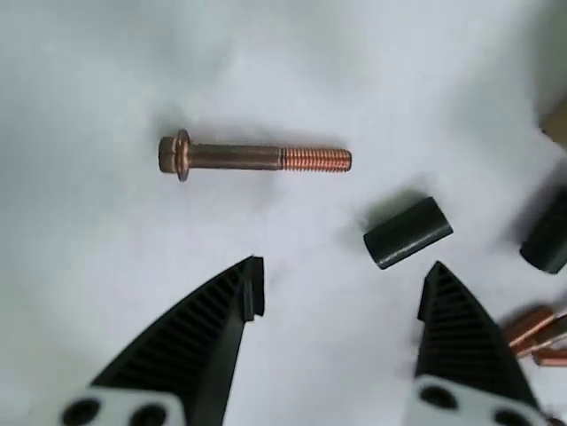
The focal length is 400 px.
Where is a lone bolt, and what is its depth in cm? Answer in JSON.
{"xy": [255, 159], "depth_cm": 15.5}
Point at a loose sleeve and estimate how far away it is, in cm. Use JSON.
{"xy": [407, 232], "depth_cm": 16.5}
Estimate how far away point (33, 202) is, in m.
0.179
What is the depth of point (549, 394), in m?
0.230
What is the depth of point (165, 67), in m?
0.150
